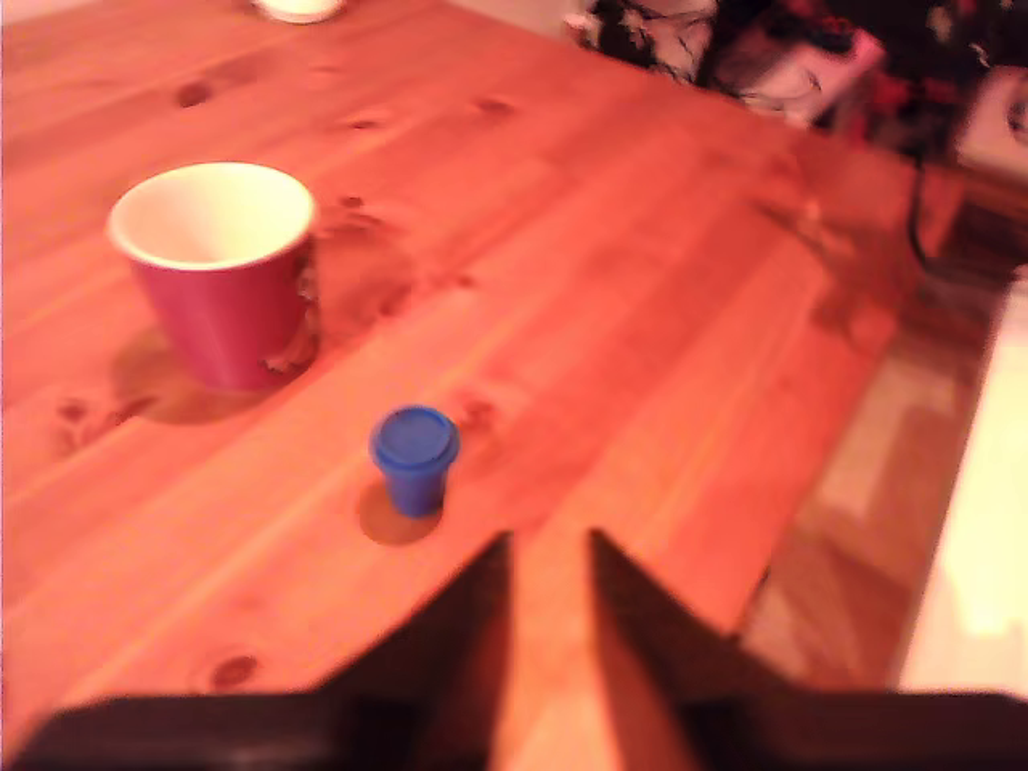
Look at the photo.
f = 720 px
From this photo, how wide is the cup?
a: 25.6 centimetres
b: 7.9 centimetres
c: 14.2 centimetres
b
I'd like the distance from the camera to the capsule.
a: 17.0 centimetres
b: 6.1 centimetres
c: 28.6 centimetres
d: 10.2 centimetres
c
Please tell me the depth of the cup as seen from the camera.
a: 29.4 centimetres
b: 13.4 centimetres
a
